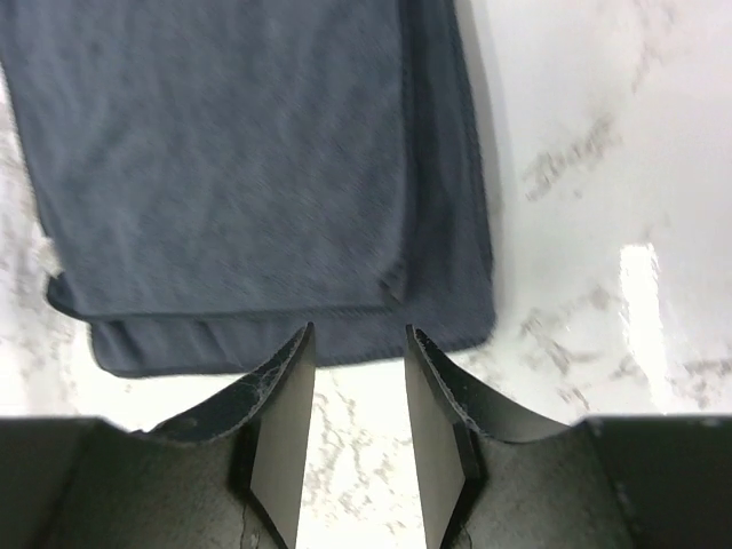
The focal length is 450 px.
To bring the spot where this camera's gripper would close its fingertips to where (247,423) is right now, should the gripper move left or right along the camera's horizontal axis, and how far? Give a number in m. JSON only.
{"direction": "left", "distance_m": 0.018}

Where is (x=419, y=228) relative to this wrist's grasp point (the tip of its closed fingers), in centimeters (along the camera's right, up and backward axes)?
(2.6, 4.1, -4.6)

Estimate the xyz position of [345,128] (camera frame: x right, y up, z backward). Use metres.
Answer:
(-0.008, 0.068, -0.207)

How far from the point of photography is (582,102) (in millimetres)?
165

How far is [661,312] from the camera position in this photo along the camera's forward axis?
16.4 centimetres

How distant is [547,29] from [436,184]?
0.07 m

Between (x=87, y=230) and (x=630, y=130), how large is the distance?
0.30m

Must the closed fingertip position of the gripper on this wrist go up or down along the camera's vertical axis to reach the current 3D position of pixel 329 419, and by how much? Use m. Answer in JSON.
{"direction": "down", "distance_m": 0.055}

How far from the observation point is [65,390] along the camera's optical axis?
1.107 feet

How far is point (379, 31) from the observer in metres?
0.19

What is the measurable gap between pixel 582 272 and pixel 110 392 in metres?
0.31

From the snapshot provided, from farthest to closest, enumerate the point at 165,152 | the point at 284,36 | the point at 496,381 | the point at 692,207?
the point at 165,152 > the point at 284,36 > the point at 496,381 > the point at 692,207

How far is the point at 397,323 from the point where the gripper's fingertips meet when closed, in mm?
59

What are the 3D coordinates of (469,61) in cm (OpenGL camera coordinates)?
(4.3, 8.7, -18.0)

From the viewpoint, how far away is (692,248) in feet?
0.52

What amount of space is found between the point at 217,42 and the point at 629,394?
0.25 meters

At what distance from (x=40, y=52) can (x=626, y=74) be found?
1.131ft

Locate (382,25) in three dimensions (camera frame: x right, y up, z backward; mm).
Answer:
(8, 109, -193)

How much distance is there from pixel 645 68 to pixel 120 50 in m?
0.27

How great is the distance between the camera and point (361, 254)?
0.688 feet

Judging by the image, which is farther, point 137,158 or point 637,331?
point 137,158

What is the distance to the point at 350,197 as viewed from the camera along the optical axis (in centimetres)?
21.0

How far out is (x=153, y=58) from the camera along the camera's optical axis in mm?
251

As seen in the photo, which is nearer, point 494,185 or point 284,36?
point 494,185

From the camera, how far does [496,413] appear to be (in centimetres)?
7.9

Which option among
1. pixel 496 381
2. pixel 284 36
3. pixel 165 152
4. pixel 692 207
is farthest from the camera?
pixel 165 152

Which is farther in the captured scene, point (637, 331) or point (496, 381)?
point (496, 381)
